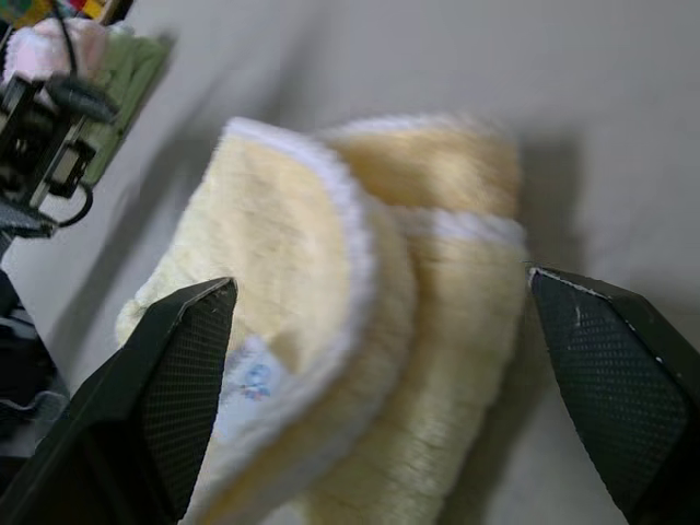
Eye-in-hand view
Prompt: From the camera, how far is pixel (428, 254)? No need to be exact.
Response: Around 0.12 meters

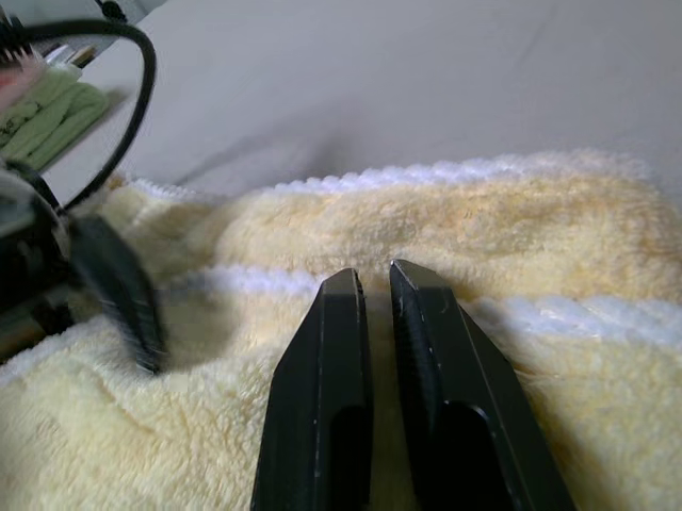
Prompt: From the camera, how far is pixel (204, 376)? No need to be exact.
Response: Around 0.09 meters

